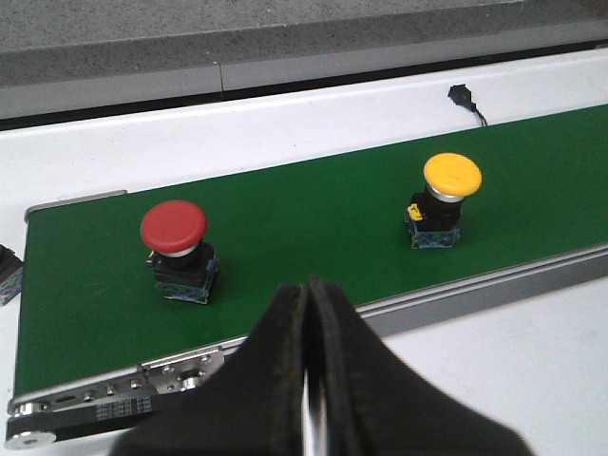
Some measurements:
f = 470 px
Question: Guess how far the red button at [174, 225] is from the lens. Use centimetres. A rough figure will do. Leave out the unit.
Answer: 28

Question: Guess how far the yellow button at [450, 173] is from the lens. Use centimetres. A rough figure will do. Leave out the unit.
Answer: 32

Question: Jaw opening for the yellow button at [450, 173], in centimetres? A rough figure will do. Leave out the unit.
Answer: 4

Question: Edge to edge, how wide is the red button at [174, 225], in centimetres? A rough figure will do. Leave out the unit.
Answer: 4

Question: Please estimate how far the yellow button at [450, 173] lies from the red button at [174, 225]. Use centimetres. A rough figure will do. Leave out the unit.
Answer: 19

